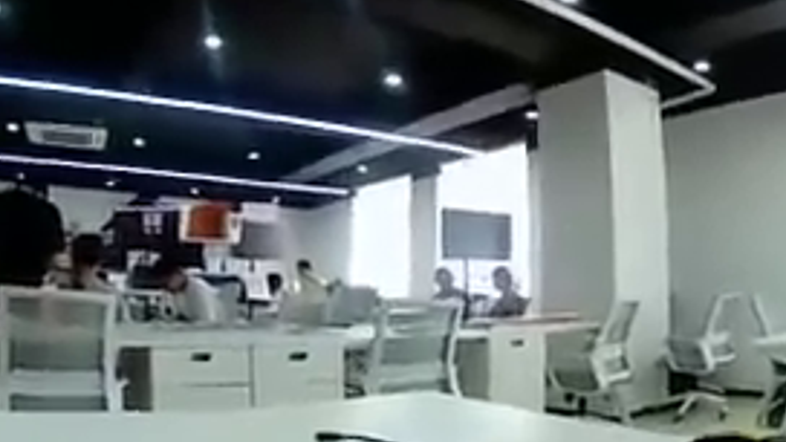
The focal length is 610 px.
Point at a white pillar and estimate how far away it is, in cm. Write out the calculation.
Position in the image: (599, 119)
Edge pixels: (541, 241), (665, 237)
Size in pixels = sqrt((665 - 541)^2 + (241 - 237)^2) = 124 px
Physical size: about 99.9 cm
Distance = focal length * physical size / size in pixels = 610 * 99.9 / 124 = 491.4 cm
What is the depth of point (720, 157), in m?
5.42
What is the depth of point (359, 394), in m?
2.70
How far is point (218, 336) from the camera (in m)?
2.22
